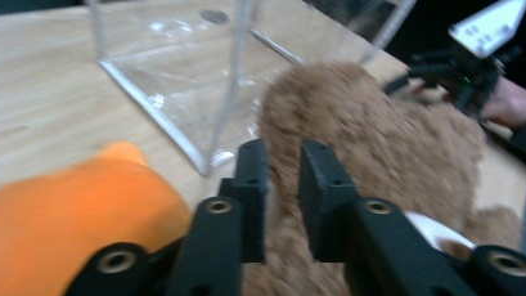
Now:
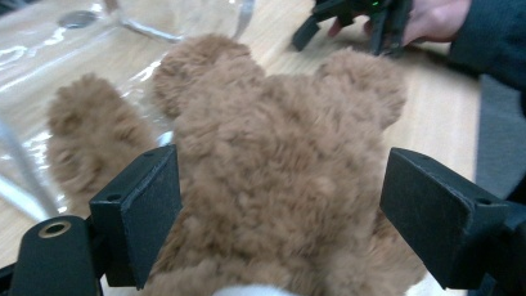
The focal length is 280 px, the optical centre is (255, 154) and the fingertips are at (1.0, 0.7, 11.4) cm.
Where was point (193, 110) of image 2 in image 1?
[354, 106]
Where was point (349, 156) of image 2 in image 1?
[463, 171]
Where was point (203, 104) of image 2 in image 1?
[362, 105]
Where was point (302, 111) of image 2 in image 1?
[440, 132]
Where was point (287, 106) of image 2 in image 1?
[430, 126]
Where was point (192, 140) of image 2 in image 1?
[356, 127]
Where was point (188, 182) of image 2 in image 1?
[347, 153]
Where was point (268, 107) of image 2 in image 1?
[415, 123]
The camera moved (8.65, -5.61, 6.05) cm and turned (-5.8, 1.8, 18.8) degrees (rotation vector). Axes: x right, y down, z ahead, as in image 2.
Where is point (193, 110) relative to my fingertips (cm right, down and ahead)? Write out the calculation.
Match in image 1: (354, 106)
Lens distortion: small
Without the rotation = (354, 106) rotated by (5.8, -1.8, -18.8) degrees = (321, 49)
Shift in x = 321 - 193 = 128 px
Pixels from centre = 321 - 255 = 66 px
Depth = (focal length * move right - pixels from centre * move ahead) / shift = (280 * 8.65 - 66 * 6.05) / 128 = (2422 - 399.3) / 128 = 2022.7 / 128 = 15.8 cm
Right of the camera = (x - centre x) * depth / focal length = (193 - 255) * 15.8 / 280 = -3.5 cm
Down from the camera = (y - centre y) * depth / focal length = (110 - 154) * 15.8 / 280 = -2.5 cm
Offset = (right, down, depth) - fingertips = (-3.5, -2.5, 15.8) - (1.0, 0.7, 11.4) = (-4.5, -3.2, 4.4) cm
Between the fingers? no
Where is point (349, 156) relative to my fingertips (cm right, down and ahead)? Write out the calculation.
Match in image 1: (463, 171)
Lens distortion: small
Without the rotation = (463, 171) rotated by (5.8, -1.8, -18.8) degrees = (442, 77)
Shift in x = 442 - 349 = 93 px
Pixels from centre = 442 - 255 = 187 px
Depth = (focal length * move right - pixels from centre * move ahead) / shift = (280 * 8.65 - 187 * 6.05) / 93 = (2422 - 1131.35) / 93 = 1290.65 / 93 = 13.9 cm
Right of the camera = (x - centre x) * depth / focal length = (349 - 255) * 13.9 / 280 = 4.7 cm
Down from the camera = (y - centre y) * depth / focal length = (156 - 154) * 13.9 / 280 = 0.1 cm
Offset = (right, down, depth) - fingertips = (4.7, 0.1, 13.9) - (1.0, 0.7, 11.4) = (3.7, -0.6, 2.5) cm
Between the fingers? no
